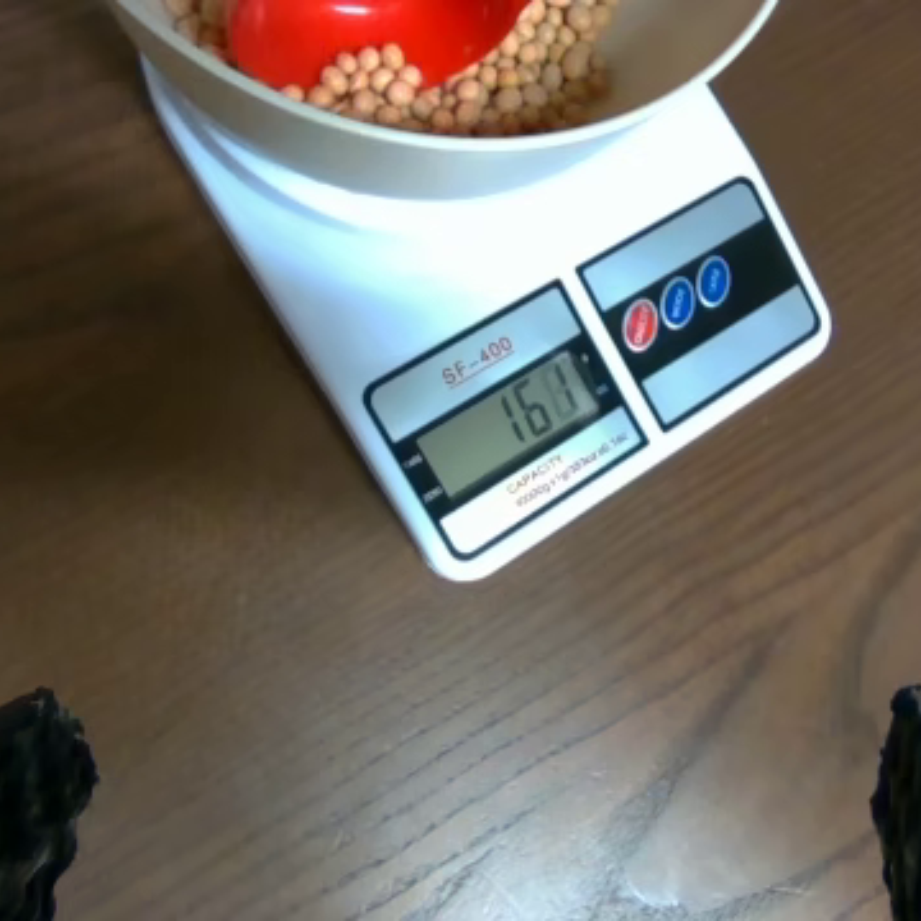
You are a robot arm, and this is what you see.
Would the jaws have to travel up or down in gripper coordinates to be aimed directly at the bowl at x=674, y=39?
up

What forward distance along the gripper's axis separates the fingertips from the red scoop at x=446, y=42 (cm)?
16.7 cm

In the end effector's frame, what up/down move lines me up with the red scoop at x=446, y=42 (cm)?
7.6 cm up

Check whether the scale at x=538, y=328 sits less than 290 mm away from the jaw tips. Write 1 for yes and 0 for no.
1

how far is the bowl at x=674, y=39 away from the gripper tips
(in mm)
166 mm

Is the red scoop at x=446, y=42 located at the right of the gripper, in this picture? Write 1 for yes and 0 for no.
0

